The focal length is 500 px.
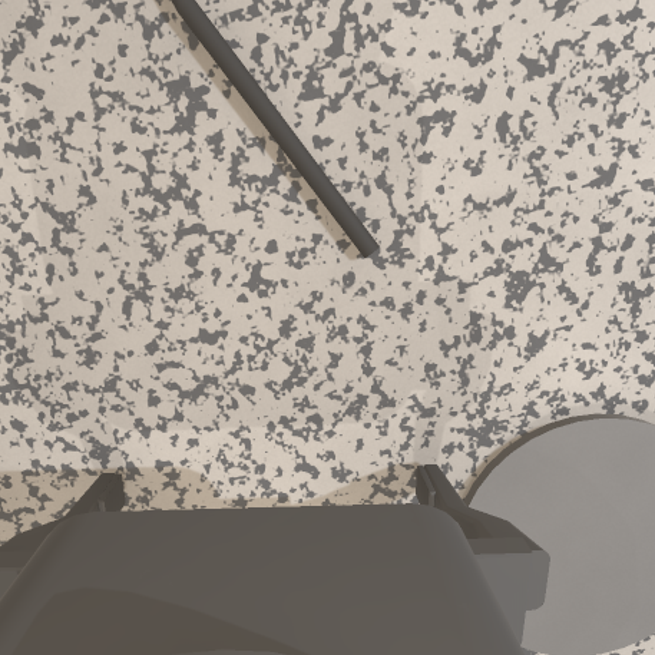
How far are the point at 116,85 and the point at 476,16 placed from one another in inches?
3.73

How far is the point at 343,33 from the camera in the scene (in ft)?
0.44

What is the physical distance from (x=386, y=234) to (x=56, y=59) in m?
0.10

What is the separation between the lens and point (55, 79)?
0.13m

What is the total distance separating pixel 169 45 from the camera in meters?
0.13

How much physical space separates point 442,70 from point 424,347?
0.07m

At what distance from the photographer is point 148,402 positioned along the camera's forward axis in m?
0.15

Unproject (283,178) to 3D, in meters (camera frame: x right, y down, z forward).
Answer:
(-0.012, -0.041, 0.139)

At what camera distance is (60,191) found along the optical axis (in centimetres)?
13.5

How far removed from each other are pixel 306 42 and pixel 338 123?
21 millimetres

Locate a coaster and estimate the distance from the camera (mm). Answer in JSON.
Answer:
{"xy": [602, 528], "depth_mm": 161}

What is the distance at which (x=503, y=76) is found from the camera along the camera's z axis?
0.14m

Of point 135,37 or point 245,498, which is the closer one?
point 135,37

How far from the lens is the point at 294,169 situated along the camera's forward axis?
138mm

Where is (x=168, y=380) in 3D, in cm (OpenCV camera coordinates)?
(-4.7, 1.6, 14.7)

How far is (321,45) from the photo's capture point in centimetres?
13.3
